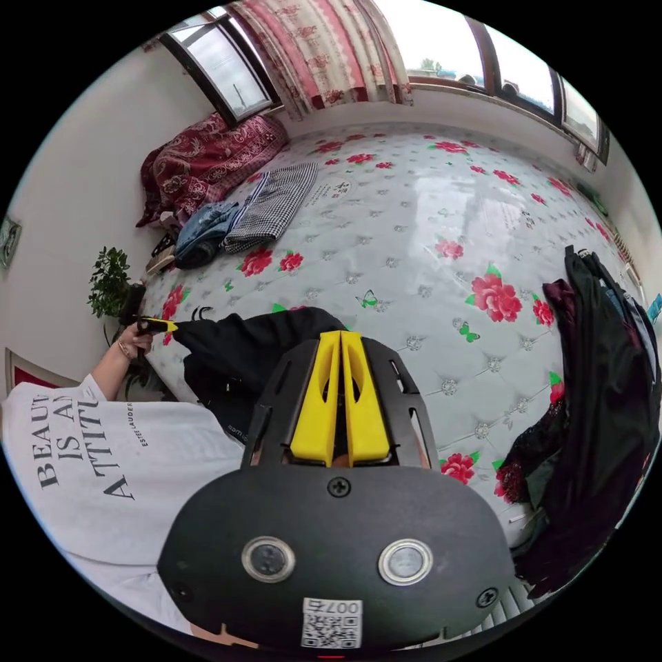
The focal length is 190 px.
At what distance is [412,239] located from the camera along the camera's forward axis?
0.46 metres

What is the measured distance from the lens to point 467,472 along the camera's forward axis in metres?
0.26

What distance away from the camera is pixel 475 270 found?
1.254ft

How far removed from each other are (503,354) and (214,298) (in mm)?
854

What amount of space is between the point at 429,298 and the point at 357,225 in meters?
0.32

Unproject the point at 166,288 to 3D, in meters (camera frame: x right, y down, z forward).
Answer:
(-0.888, -0.274, 0.792)

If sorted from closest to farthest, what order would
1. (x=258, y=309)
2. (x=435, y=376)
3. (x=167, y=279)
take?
(x=435, y=376) → (x=258, y=309) → (x=167, y=279)

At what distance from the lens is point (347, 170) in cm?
66.7

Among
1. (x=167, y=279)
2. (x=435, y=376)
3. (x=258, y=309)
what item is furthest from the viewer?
(x=167, y=279)

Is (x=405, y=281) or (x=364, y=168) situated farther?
(x=364, y=168)

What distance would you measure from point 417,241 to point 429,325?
0.797ft

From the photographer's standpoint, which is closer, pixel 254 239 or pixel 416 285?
pixel 416 285

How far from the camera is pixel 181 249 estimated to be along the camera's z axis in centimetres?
64.9

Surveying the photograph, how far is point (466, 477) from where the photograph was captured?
0.26 m

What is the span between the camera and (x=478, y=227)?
1.361 ft

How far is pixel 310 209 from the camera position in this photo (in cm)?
62.0

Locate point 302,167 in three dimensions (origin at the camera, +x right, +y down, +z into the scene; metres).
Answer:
(-0.139, -0.796, 0.686)

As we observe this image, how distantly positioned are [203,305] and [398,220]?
719mm

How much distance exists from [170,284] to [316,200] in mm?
839

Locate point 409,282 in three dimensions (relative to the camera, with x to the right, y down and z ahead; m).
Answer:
(0.181, -0.134, 0.419)

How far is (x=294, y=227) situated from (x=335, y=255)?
231 mm

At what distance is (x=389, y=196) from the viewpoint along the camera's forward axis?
0.54 meters

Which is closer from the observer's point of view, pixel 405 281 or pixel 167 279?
pixel 405 281
